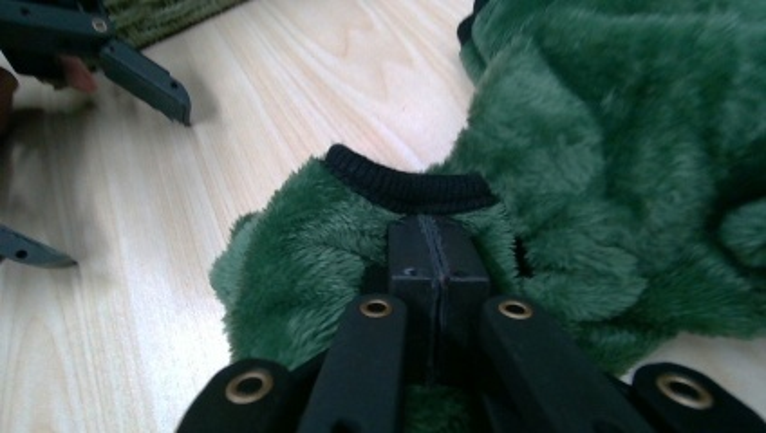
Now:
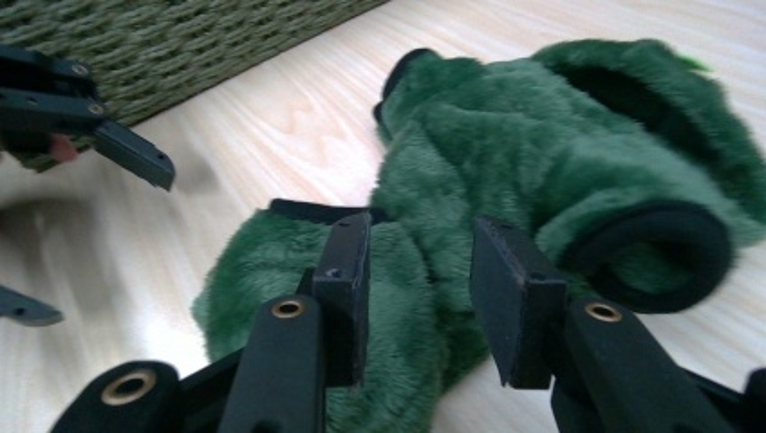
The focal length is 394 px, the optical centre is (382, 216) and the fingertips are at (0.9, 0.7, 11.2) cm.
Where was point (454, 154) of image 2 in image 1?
[588, 83]
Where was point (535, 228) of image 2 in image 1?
[728, 206]
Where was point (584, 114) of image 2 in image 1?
out of view
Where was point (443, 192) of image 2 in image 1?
[567, 139]
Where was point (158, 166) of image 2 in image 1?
[171, 97]
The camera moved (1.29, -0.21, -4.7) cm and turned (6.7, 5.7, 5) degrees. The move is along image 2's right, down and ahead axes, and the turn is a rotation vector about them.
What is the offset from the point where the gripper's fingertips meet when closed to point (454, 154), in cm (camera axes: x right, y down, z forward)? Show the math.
Match in image 1: (588, 83)
Lens distortion: small
Without the rotation = (588, 83) rotated by (-6.7, -5.7, -5) degrees = (525, 123)
Disparity in x = 525 − 454 = 71 px
Pixels from centre = 525 − 382 = 143 px
Depth = (focal length × move right − pixels from centre × move ahead) / disparity = (394 × 1.29 − 143 × (-4.7)) / 71 = (508.26 − (-672.1)) / 71 = 1180.36 / 71 = 16.6 cm
Right of the camera = (x − centre x) × depth / focal length = (454 − 382) × 16.6 / 394 = 3.0 cm
Down from the camera = (y − centre y) × depth / focal length = (154 − 216) × 16.6 / 394 = -2.6 cm
Offset = (right, down, depth) − fingertips = (3.0, -2.6, 16.6) − (0.9, 0.7, 11.2) = (2.1, -3.3, 5.4) cm
Between the fingers? no
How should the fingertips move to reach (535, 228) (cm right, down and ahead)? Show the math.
Match in image 1: (728, 206)
Lens distortion: small
Without the rotation = (728, 206) rotated by (-6.7, -5.7, -5) degrees = (664, 225)
Disparity in x = 664 − 535 = 129 px
Pixels from centre = 664 − 382 = 282 px
Depth = (focal length × move right − pixels from centre × move ahead) / disparity = (394 × 1.29 − 282 × (-4.7)) / 129 = (508.26 − (-1325.4)) / 129 = 1833.66 / 129 = 14.2 cm
Right of the camera = (x − centre x) × depth / focal length = (535 − 382) × 14.2 / 394 = 5.5 cm
Down from the camera = (y − centre y) × depth / focal length = (228 − 216) × 14.2 / 394 = 0.4 cm
Offset = (right, down, depth) − fingertips = (5.5, 0.4, 14.2) − (0.9, 0.7, 11.2) = (4.6, -0.3, 3.0) cm
Between the fingers? no
